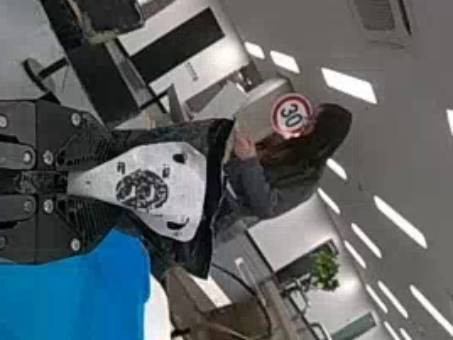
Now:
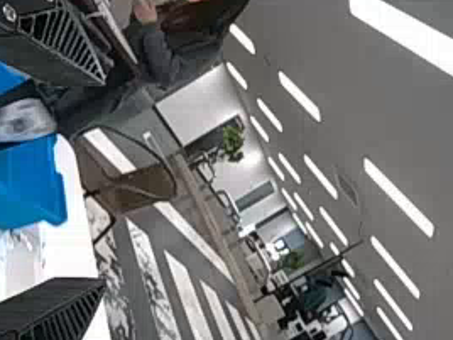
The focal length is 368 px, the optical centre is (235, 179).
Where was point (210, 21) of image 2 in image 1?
[311, 154]
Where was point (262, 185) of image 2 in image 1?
[362, 317]
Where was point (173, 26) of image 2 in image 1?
[271, 160]
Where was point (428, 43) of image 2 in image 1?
out of view
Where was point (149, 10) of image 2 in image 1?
[248, 147]
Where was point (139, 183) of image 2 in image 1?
[232, 321]
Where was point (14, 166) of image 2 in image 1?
[98, 329]
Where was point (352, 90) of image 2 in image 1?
out of view
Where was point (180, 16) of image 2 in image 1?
[279, 151]
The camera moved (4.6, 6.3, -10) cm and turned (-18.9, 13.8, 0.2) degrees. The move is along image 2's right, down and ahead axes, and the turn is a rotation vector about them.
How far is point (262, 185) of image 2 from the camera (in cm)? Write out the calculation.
Match in image 1: (362, 317)
Lens distortion: small
With the camera's turn undone = (362, 317) rotated by (18.9, -13.8, -0.2) degrees = (264, 186)
Shift in x = 264 − 262 = 2 px, too small to triangulate
Depth by eye ≈ 838.6 cm
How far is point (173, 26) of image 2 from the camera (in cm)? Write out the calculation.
Match in image 1: (271, 160)
Lens distortion: small
With the camera's turn undone = (271, 160) rotated by (18.9, -13.8, -0.2) degrees = (180, 30)
Shift in x = 180 − 173 = 7 px, too small to triangulate
Depth by eye ≈ 159.9 cm
